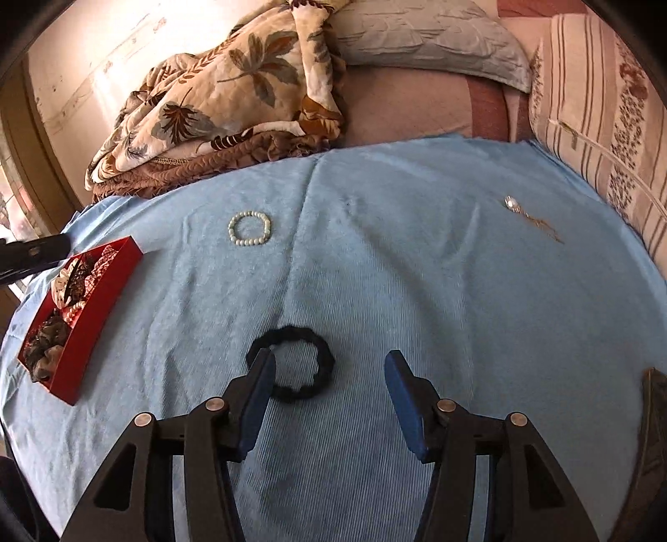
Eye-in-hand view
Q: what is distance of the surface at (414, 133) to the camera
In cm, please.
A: That's 39.4 cm.
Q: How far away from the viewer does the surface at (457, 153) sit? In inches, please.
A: Its depth is about 12.6 in.
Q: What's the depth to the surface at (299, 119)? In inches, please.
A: Approximately 15.5 in.
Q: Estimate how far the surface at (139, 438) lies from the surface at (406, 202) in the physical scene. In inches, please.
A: Estimated: 10.9 in.
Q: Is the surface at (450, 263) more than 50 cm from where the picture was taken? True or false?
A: False.
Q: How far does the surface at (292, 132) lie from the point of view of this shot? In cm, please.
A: That's 39.1 cm.
